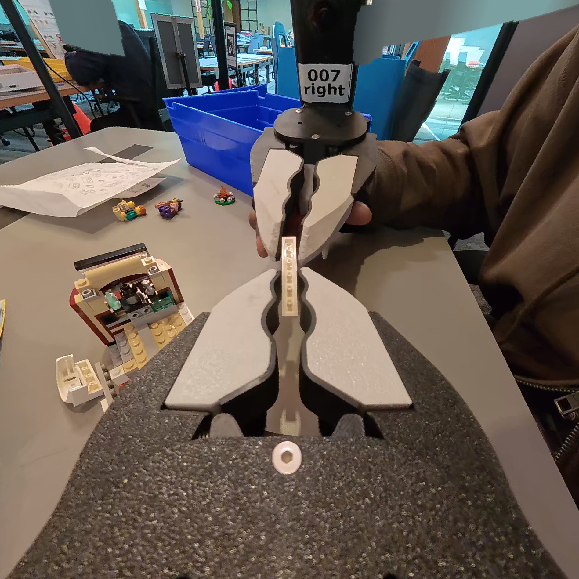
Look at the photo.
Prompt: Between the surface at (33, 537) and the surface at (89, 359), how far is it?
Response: around 10.2 cm

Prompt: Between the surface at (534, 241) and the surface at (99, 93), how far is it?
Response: around 353.8 cm

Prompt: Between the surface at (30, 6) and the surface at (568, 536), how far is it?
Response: around 326.9 cm

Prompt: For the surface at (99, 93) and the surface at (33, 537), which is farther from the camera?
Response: the surface at (99, 93)

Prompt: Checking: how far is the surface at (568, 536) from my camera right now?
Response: around 13.5 cm

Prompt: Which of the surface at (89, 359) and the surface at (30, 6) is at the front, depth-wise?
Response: the surface at (89, 359)

